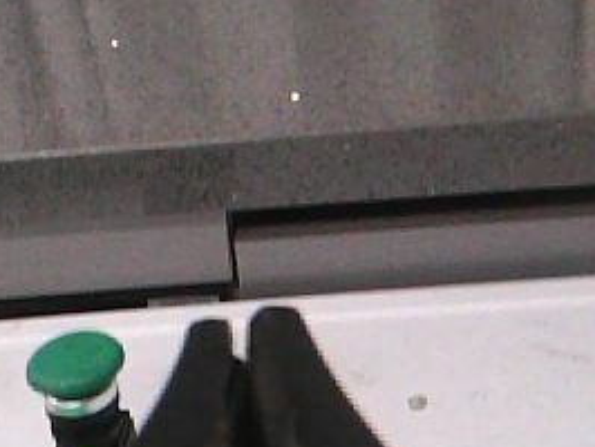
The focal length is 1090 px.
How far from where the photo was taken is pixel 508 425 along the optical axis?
1.640 feet

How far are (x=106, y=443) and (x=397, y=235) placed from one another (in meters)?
0.21

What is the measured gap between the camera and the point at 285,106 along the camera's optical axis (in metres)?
0.59

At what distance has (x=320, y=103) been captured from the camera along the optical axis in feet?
1.92

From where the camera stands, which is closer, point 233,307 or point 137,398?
point 137,398

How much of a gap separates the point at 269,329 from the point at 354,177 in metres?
0.45

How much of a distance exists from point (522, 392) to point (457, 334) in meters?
0.05

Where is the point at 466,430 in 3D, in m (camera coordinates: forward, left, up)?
(0.499, -0.074, -0.090)

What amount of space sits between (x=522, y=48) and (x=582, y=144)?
0.335ft

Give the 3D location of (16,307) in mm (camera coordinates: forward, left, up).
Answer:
(617, 157, -47)

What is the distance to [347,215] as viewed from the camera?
59.6 cm

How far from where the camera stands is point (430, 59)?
0.63m

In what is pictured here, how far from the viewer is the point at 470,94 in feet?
1.89

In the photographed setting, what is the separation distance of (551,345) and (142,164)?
0.724 feet

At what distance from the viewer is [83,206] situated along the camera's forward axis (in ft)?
1.87

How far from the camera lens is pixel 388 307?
58.9 cm

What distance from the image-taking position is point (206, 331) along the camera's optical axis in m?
0.11

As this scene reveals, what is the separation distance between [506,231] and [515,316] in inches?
1.87

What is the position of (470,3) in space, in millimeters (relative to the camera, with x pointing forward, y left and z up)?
(714, -114, 145)
